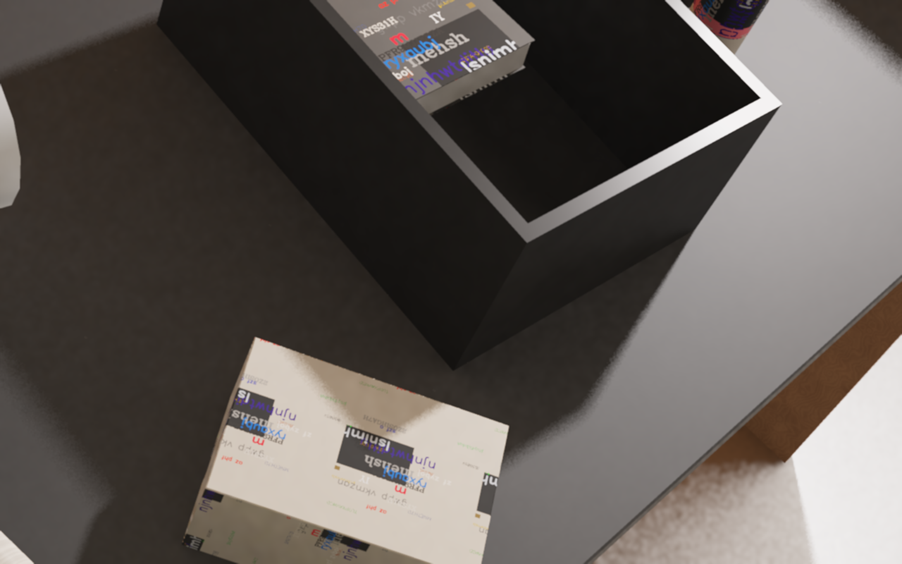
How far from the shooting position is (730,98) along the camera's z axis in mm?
1464

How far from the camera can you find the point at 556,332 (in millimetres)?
1453

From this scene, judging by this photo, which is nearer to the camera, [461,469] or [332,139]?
[461,469]

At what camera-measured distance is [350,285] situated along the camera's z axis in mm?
1414

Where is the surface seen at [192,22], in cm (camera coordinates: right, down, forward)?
(-21.3, -21.4, 147.1)

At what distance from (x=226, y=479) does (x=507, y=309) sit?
28.9 cm

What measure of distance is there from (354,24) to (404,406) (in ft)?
1.068

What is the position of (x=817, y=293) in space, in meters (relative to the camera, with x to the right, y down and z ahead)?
(0.323, 0.010, 1.573)

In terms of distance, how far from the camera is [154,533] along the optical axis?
123.3 centimetres

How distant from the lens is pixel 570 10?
1559 millimetres

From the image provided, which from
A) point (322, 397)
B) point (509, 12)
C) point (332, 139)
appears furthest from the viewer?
point (509, 12)

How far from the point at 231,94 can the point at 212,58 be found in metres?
0.033

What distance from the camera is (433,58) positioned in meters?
1.396

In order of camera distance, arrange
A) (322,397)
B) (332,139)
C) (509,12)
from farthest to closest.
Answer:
(509,12), (332,139), (322,397)

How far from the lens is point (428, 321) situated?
139.4 cm

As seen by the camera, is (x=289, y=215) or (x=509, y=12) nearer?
(x=289, y=215)

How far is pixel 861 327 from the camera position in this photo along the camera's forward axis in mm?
2302

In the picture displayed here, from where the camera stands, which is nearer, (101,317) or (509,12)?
(101,317)

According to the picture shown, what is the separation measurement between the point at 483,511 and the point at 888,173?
66.4 cm

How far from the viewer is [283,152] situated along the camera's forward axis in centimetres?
144.9

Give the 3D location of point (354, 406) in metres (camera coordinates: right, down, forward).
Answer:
(-0.068, 0.087, 1.248)

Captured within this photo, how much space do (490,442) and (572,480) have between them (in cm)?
13.0

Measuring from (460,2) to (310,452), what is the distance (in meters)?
0.425
